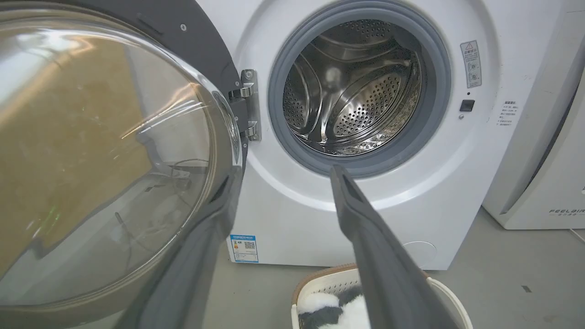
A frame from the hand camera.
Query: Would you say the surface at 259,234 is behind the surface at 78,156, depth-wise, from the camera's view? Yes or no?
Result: yes
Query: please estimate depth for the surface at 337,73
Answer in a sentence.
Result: Along the camera's viewing axis, the surface at 337,73 is 750 millimeters out.
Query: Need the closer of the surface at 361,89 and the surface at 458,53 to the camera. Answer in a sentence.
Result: Of the surface at 361,89 and the surface at 458,53, nearest the camera position is the surface at 458,53.
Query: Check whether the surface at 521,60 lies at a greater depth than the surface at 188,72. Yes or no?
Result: yes
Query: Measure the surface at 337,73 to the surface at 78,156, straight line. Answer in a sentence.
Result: In the real scene, the surface at 337,73 and the surface at 78,156 are separated by 713 millimeters, point to point.
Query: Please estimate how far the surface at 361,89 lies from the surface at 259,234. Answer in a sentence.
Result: The Euclidean distance from the surface at 361,89 to the surface at 259,234 measures 574 millimeters.
